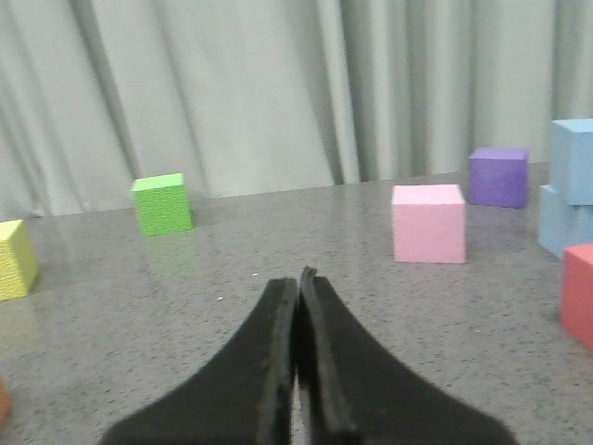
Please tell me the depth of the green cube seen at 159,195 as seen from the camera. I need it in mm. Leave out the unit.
552
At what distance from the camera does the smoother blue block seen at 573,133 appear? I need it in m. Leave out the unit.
0.356
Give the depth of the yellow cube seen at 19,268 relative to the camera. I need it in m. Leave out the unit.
0.439
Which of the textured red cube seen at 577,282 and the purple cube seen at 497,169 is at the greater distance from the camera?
purple cube
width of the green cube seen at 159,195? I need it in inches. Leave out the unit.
2.4
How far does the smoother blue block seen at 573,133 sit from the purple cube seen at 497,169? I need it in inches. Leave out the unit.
7.4
